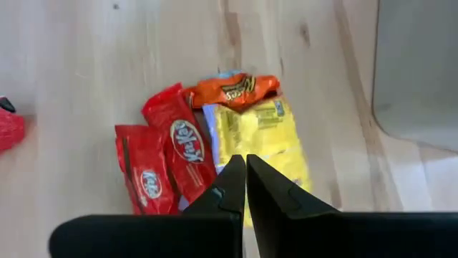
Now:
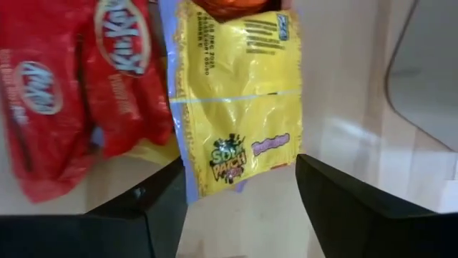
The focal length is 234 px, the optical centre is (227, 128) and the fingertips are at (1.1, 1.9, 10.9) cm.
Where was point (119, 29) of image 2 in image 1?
[185, 138]
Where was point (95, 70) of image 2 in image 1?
[176, 165]
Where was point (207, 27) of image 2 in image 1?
[233, 118]
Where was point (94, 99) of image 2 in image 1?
[179, 182]
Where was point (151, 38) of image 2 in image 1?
[203, 139]
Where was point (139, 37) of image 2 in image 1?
[197, 140]
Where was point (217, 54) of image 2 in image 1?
[241, 134]
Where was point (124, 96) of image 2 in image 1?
[196, 176]
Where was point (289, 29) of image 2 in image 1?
[283, 109]
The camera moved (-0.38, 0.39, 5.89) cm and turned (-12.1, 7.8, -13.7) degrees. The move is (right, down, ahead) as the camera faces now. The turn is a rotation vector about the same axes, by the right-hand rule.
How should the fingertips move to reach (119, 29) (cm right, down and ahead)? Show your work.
Same point in image 1: (185, 138)
Lens distortion: small
Corrected for the turn = (185, 138) rotated by (12.1, -7.8, 13.7) degrees = (155, 73)
Disparity in y = 73 - 29 = 44 px
Pixels from centre = 73 - 128 = -55 px
Depth = (focal length * move down - pixels from centre * move ahead) / disparity = (234 * 0.39 - (-55) * 5.89) / 44 = (91.26 - (-323.95)) / 44 = 415.21 / 44 = 9.4 cm
Right of the camera = (x - centre x) * depth / focal length = (119 - 227) * 9.4 / 234 = -4.3 cm
Down from the camera = (y - centre y) * depth / focal length = (29 - 128) * 9.4 / 234 = -4.0 cm
Offset = (right, down, depth) - fingertips = (-4.3, -4.0, 9.4) - (1.1, 1.9, 10.9) = (-5.4, -5.9, -1.5) cm
If I closed now, would that point be between the fingertips? no
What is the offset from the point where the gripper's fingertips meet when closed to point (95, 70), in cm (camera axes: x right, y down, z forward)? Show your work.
Same point in image 1: (176, 165)
Lens distortion: small
Corrected for the turn = (176, 165) rotated by (12.1, -7.8, 13.7) degrees = (140, 99)
Disparity in x = 140 - 95 = 45 px
Pixels from centre = 140 - 227 = -87 px
Depth = (focal length * move right - pixels from centre * move ahead) / disparity = (234 * (-0.38) - (-87) * 5.89) / 45 = (-88.92 - (-512.43)) / 45 = 423.51 / 45 = 9.4 cm
Right of the camera = (x - centre x) * depth / focal length = (95 - 227) * 9.4 / 234 = -5.3 cm
Down from the camera = (y - centre y) * depth / focal length = (70 - 128) * 9.4 / 234 = -2.3 cm
Offset = (right, down, depth) - fingertips = (-5.3, -2.3, 9.4) - (1.1, 1.9, 10.9) = (-6.4, -4.2, -1.5) cm
If I closed now, would that point be between the fingertips? no
